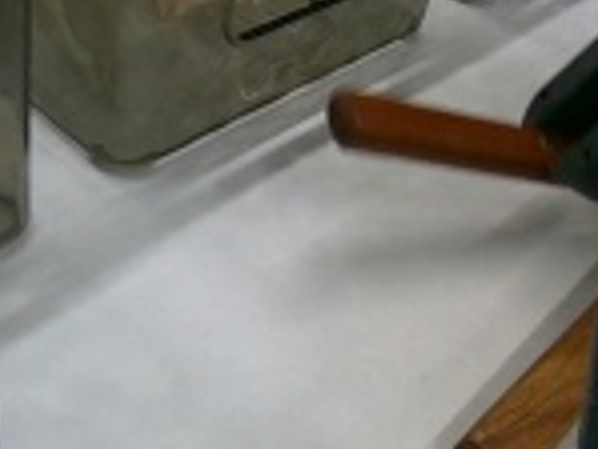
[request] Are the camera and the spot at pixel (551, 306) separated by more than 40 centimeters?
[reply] nope
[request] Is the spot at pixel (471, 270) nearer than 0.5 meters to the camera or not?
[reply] yep
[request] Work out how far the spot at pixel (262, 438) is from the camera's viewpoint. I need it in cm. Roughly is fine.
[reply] 19 centimeters
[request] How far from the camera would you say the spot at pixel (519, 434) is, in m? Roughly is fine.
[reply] 0.19 meters
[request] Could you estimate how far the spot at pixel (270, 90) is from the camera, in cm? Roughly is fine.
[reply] 27 centimeters
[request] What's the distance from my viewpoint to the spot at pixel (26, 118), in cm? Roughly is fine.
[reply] 19 centimeters
